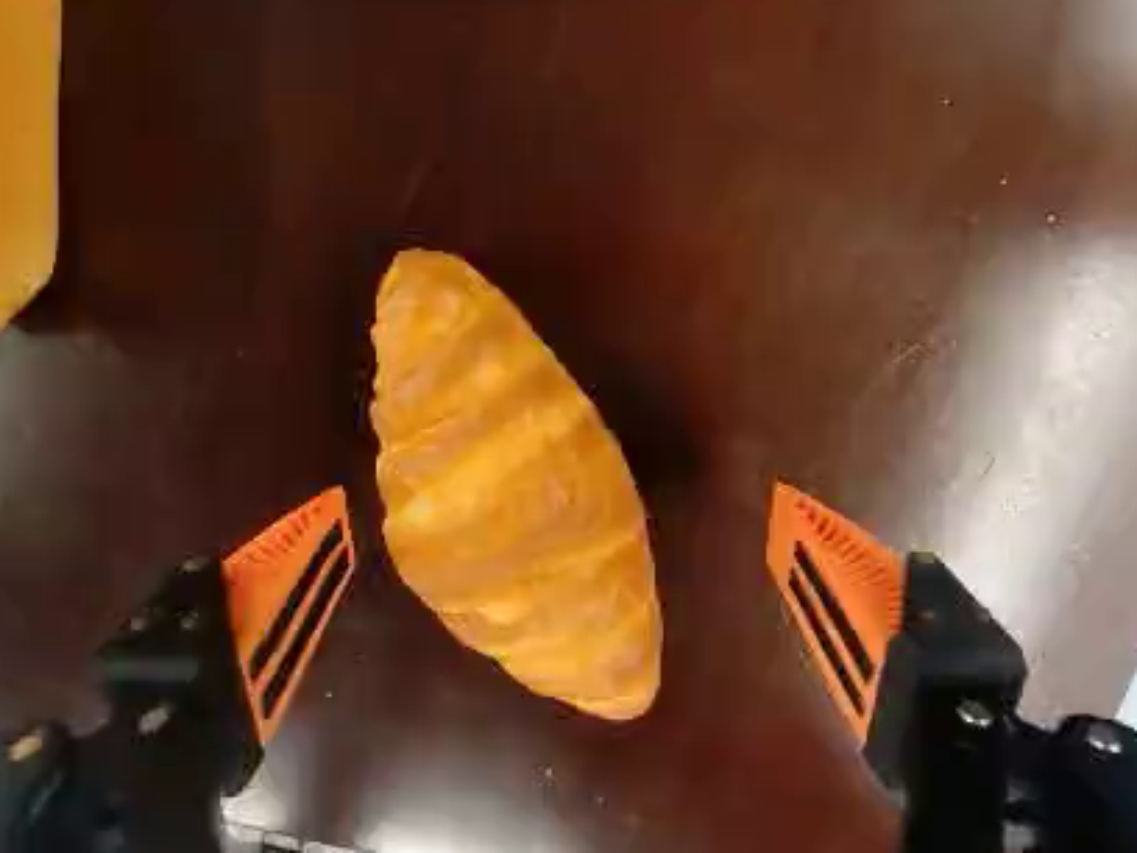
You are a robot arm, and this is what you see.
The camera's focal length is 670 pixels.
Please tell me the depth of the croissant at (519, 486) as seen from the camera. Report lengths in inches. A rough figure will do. 6
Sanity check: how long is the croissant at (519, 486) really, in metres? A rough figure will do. 0.11
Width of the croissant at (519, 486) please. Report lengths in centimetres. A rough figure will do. 6
